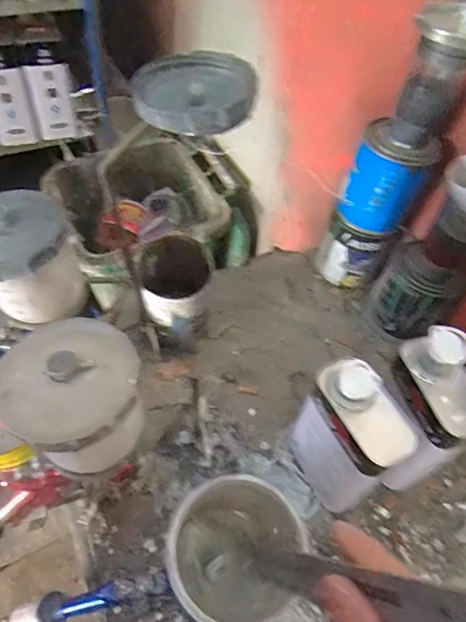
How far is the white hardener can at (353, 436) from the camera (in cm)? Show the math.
Endpoints: (318, 372), (386, 471)
True span ≈ 13.8 cm
Apparent span = √((386 − 318)² + (471 − 372)²) = 120 px
Focal length ≈ 450 px
Distance from the camera = focal length × true span ÷ apparent span = 450 × 13.8 ÷ 120 = 51.8 cm
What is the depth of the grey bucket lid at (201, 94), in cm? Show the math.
Endpoints: (131, 94), (256, 94)
True span ≈ 10.5 cm
Apparent span = 256 − 131 = 125 px
Distance from the camera = focal length × true span ÷ apparent span = 450 × 10.5 ÷ 125 = 37.8 cm
